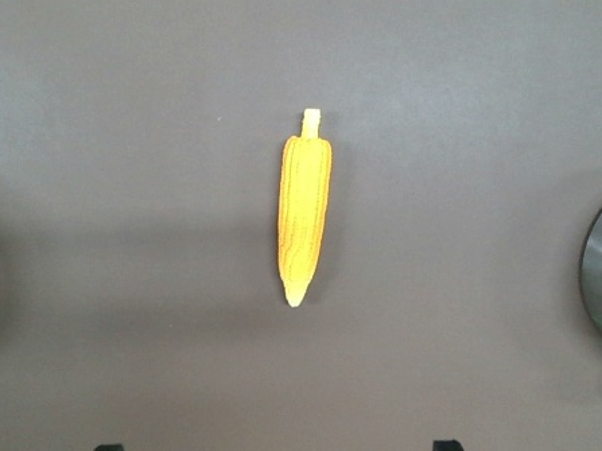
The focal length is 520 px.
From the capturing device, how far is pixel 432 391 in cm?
59.8

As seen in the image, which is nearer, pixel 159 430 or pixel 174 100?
pixel 174 100

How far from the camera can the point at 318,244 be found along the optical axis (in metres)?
0.55

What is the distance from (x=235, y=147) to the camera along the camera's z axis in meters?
0.57

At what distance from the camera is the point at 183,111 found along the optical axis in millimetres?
570

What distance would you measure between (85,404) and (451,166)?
0.51m

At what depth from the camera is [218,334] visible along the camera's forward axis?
603 millimetres

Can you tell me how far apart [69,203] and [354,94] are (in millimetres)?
337

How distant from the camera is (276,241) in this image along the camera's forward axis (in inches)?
22.99

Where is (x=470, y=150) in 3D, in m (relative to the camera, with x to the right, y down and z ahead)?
(0.182, -0.080, 0.559)

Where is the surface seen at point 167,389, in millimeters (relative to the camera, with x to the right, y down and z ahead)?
(-159, 197, 616)

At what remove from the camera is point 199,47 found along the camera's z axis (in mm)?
559

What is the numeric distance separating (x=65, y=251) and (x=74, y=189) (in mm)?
72

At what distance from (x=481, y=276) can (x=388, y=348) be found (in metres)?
0.13

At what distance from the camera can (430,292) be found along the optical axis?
58.3 centimetres

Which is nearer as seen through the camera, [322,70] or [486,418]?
[322,70]

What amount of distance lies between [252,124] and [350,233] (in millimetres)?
159

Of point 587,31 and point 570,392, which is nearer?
point 587,31

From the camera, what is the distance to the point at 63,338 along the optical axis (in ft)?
2.01

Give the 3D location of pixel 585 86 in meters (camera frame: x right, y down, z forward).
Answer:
(0.296, -0.144, 0.541)

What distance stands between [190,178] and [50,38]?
0.20 metres
